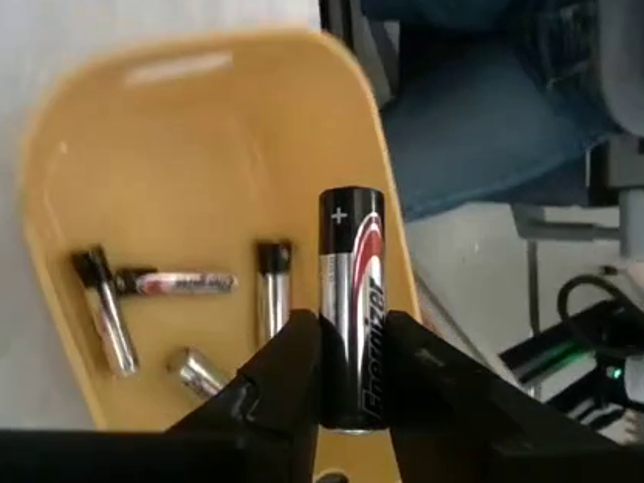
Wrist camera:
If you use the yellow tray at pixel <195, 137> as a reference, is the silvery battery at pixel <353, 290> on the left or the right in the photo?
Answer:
right
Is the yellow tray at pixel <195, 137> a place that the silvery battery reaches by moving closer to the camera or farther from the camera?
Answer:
farther
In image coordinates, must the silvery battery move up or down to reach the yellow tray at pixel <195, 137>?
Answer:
up
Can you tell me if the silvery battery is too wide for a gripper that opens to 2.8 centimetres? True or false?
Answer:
false
